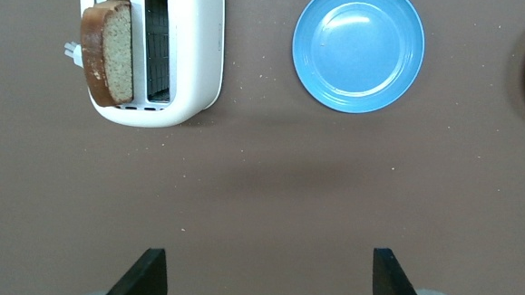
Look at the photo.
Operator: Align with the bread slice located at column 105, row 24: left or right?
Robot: left
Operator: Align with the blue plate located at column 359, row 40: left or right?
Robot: right
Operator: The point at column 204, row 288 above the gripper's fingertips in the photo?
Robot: no
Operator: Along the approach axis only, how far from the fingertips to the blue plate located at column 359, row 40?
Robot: 39.0 centimeters
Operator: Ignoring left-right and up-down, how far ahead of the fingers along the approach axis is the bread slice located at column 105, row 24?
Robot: 17.3 centimeters
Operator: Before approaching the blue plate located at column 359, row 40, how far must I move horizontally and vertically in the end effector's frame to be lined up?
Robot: 11.1 centimeters right and 15.7 centimeters up
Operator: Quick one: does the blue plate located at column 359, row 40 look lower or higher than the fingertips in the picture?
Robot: higher
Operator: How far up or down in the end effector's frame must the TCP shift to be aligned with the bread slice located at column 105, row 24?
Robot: 14.0 centimeters up
